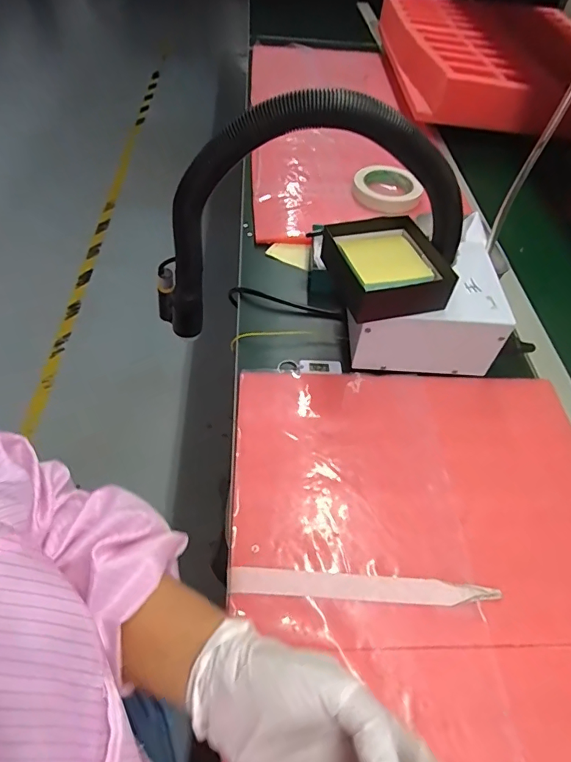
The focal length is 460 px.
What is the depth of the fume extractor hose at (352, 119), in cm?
45.1
